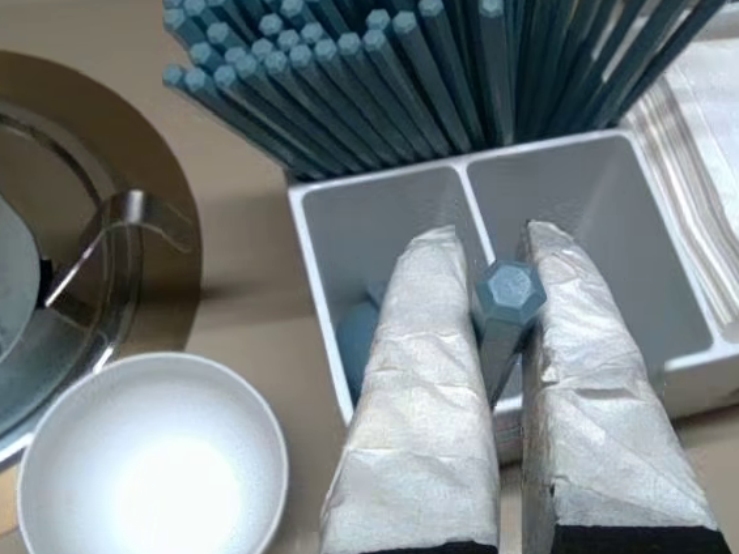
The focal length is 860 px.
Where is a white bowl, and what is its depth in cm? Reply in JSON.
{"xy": [154, 465], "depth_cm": 39.3}
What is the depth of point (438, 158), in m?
0.34
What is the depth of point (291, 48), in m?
0.26
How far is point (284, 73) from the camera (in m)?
0.26
